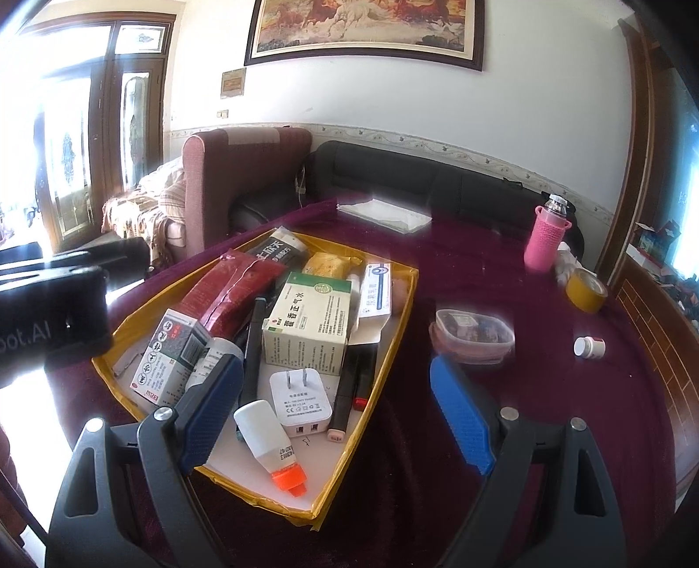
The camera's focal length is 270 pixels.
> what is distance of the surface at (468, 174) to the camera
Measure in cm. No need to be exact. Spell it out.
one hundred forty-one centimetres
> For this photo, is the surface at (229, 485) or the surface at (237, 467) closer to the camera?
the surface at (229, 485)
> I want to know how far the surface at (255, 510) is from the camera. Measure in cm. No need to be exact. Spell it out.
twelve centimetres
